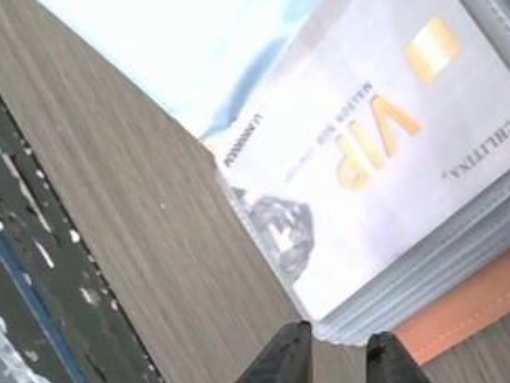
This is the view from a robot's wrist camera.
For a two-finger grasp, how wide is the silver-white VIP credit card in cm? From the image, the width of the silver-white VIP credit card is estimated at 5.3 cm.
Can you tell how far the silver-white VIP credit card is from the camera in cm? The range from the camera to the silver-white VIP credit card is 14.9 cm.
